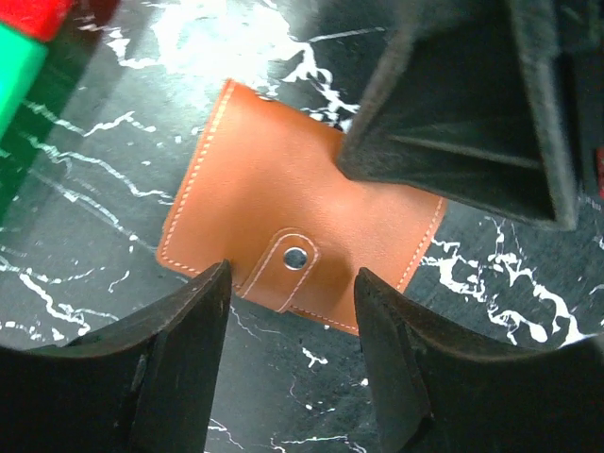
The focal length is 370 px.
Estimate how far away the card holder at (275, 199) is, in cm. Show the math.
Actual size ≈ 10.5 cm
Edge pixels: (188, 167), (412, 274)
Size in pixels = √((412 - 188)² + (274 - 167)²) = 248 px
Depth = focal length · actual size / size in pixels = 370 · 10.5 / 248 = 15.7 cm
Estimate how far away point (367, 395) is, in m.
0.202
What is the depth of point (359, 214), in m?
0.154
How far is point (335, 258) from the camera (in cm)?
15.7
